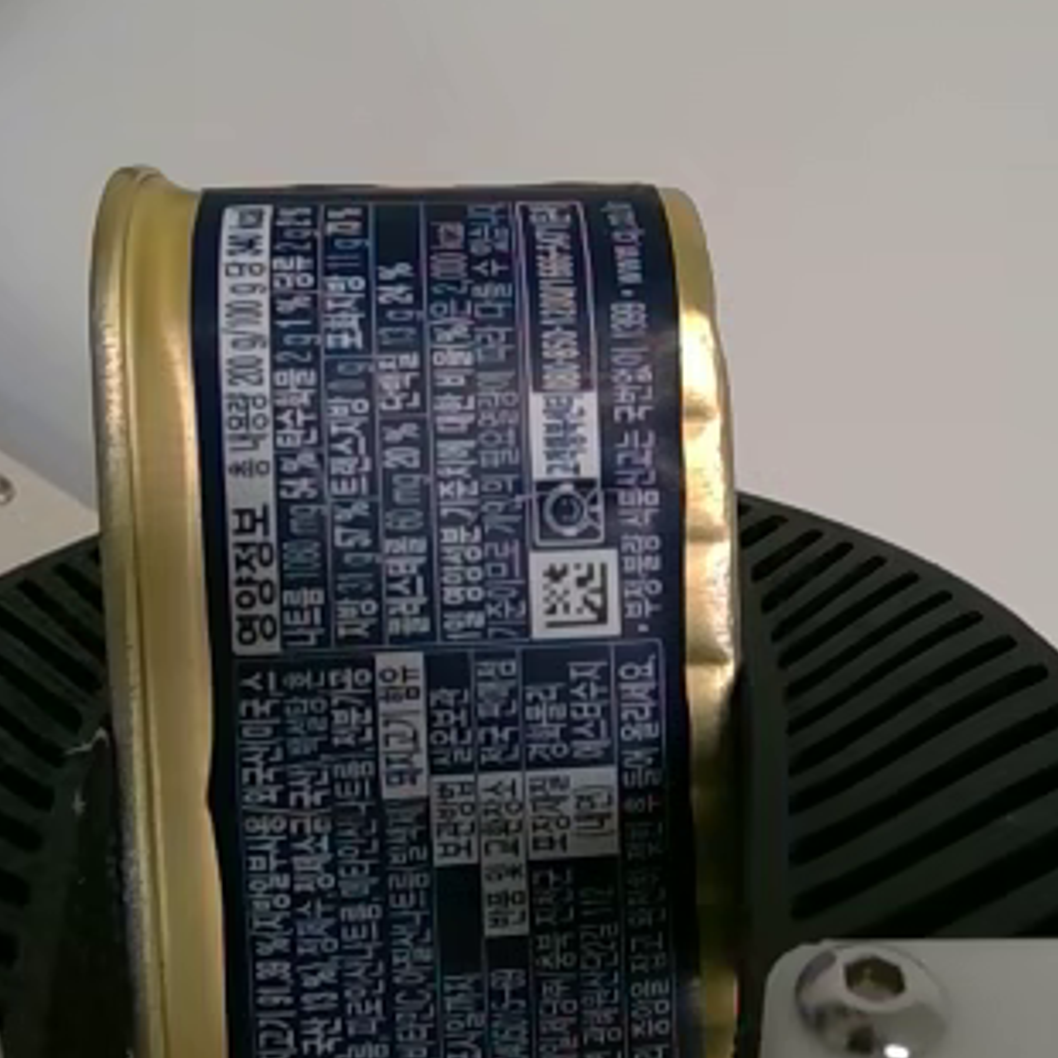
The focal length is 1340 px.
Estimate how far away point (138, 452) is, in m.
0.098
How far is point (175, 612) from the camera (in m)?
0.099
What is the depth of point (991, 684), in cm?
10.2
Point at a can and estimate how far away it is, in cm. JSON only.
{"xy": [462, 728], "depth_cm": 10.1}
